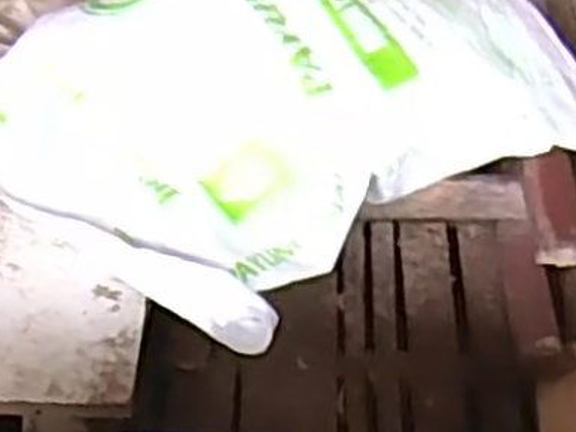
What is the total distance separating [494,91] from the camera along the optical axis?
3.885 feet

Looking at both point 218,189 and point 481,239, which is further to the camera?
point 481,239

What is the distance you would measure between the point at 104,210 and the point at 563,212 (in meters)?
0.49

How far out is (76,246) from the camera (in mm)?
1192

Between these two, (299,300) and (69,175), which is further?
(299,300)

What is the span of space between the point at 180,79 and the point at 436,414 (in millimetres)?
487

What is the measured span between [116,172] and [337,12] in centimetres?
29.1

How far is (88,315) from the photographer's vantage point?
44.58 inches

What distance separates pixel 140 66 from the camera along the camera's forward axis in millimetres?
1153

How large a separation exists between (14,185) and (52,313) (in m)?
0.14

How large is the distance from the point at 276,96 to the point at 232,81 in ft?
0.16

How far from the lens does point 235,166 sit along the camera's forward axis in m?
1.15

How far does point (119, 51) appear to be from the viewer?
45.44 inches

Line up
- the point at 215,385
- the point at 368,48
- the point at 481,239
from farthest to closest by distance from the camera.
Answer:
the point at 481,239, the point at 215,385, the point at 368,48

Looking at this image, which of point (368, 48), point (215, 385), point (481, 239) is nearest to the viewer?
point (368, 48)

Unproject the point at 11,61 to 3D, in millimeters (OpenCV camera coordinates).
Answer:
(-297, -165, 1164)

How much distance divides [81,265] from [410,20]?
44.2cm

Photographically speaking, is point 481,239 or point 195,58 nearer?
point 195,58

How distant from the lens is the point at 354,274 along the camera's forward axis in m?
1.41

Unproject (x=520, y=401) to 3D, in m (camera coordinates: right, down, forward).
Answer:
(0.269, 0.215, 1.261)

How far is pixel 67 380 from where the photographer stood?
107.9 cm

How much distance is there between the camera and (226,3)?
1.17 metres

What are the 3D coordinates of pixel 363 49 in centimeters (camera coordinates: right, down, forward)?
(8.0, -17.5, 114.7)
